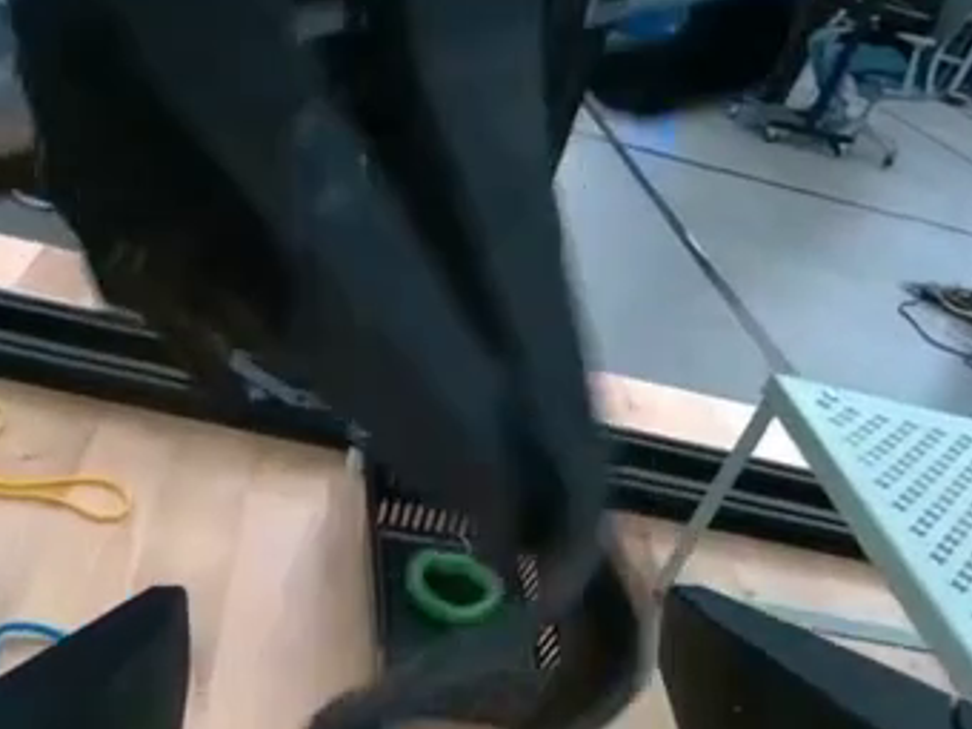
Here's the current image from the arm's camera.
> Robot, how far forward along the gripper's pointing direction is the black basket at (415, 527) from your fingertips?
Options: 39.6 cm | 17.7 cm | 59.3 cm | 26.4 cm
39.6 cm
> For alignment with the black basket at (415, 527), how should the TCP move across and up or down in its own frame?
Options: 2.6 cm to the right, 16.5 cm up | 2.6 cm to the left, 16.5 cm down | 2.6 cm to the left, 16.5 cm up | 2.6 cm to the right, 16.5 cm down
2.6 cm to the right, 16.5 cm down
